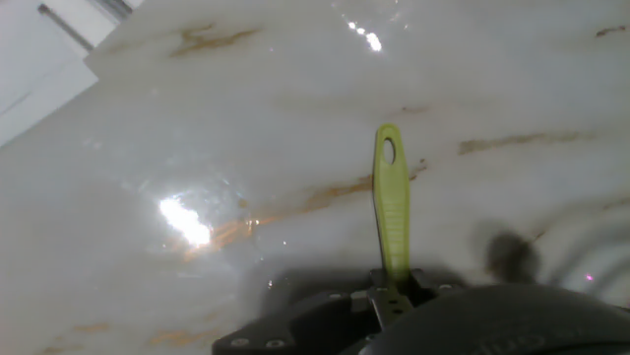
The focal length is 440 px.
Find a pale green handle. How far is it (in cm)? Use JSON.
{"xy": [390, 173], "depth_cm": 21.9}
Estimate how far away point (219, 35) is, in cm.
21.9
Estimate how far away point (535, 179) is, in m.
0.238
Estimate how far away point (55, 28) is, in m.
0.205
